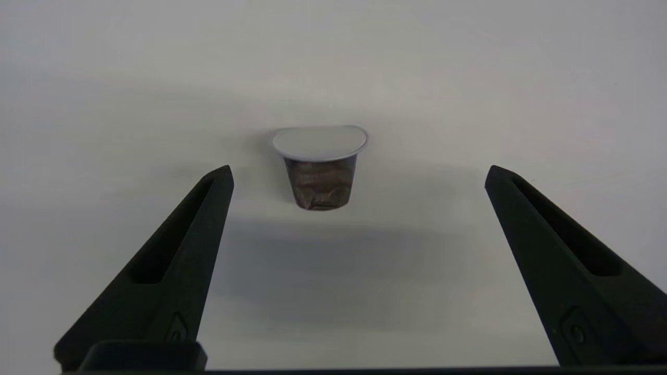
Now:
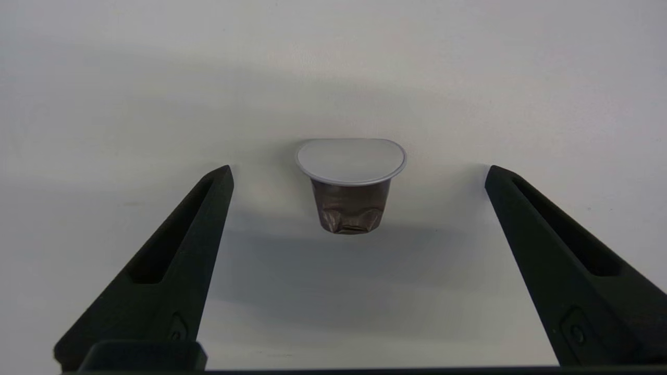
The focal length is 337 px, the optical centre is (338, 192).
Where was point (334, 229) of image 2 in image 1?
[308, 206]
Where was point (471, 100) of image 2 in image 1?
[427, 90]
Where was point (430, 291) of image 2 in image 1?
[400, 266]
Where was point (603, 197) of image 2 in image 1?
[547, 173]
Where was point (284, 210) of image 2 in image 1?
[263, 195]
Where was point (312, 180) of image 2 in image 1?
[285, 159]
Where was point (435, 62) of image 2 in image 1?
[393, 57]
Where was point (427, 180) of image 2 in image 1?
[391, 163]
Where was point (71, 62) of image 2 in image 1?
[58, 63]
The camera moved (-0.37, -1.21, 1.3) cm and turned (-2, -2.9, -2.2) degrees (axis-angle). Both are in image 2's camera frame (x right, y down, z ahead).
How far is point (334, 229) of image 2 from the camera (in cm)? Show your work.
In image 1: (308, 206)
Lens distortion: small
Corrected for the turn = (308, 206) rotated by (2, 2.9, 2.2) degrees = (325, 193)
Shift in y = 193 - 229 = -36 px
Pixels from centre = 193 - 192 = 1 px
Depth = (focal length × move down - pixels from centre × move ahead) / shift = (337 × (-1.21) - 1 × 1.3) / (-36) = (-407.77 - 1.3) / (-36) = -409.07 / (-36) = 11.4 cm
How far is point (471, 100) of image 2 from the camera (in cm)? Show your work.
In image 1: (427, 90)
Lens distortion: small
Corrected for the turn = (427, 90) rotated by (2, 2.9, 2.2) degrees = (451, 79)
Shift in y = 79 - 100 = -21 px
Pixels from centre = 79 - 192 = -113 px
Depth = (focal length × move down - pixels from centre × move ahead) / shift = (337 × (-1.21) - (-113) × 1.3) / (-21) = (-407.77 - (-146.9)) / (-21) = -260.87 / (-21) = 12.4 cm
